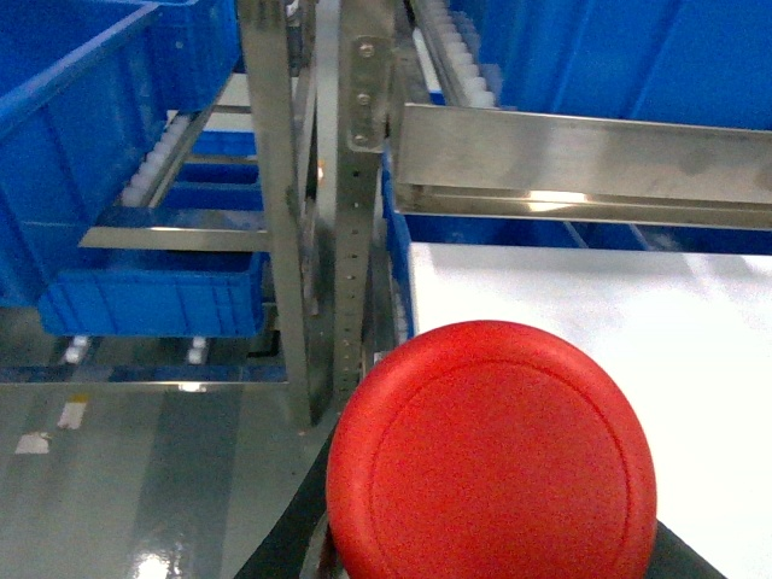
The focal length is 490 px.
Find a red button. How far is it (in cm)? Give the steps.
Pixel: (491, 457)
Endpoints: (331, 450), (648, 450)
Span in the image = 648 - 331 = 317 px
Real span ~ 4.2 cm
Distance from the camera = focal length * real span / span in the image = 490 * 4.2 / 317 = 6.5 cm
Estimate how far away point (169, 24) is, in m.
0.72
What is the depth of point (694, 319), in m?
0.51
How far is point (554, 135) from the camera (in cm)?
38.7
